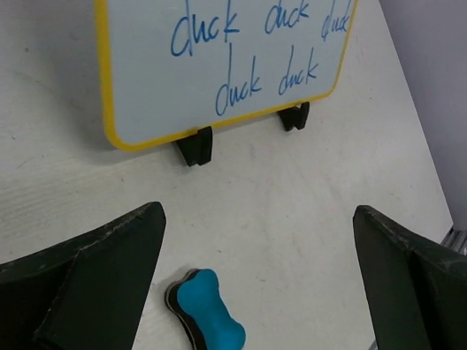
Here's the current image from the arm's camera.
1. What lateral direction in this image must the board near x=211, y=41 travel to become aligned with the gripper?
right
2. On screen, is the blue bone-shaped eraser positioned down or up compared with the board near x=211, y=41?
down
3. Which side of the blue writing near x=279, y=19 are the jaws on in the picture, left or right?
left
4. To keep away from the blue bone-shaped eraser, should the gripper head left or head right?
right
